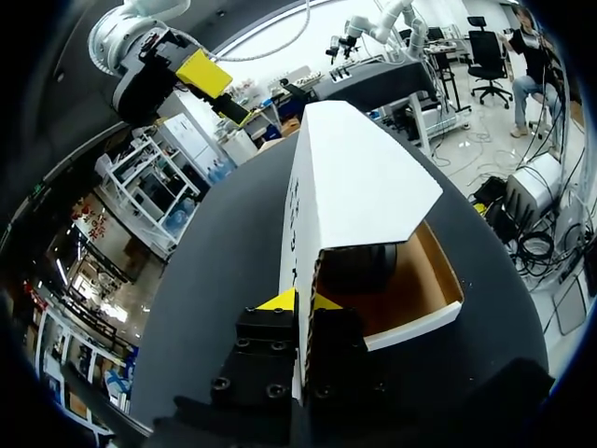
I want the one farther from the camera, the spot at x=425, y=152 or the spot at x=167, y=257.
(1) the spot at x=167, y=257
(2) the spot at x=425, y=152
(1)
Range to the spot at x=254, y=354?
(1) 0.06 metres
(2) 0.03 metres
(1)
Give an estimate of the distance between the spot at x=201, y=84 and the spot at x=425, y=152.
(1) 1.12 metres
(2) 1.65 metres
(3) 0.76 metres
(2)
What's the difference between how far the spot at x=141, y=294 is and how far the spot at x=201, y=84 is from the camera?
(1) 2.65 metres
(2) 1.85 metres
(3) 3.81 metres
(1)
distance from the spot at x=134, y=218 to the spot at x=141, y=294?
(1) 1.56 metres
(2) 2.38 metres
(1)
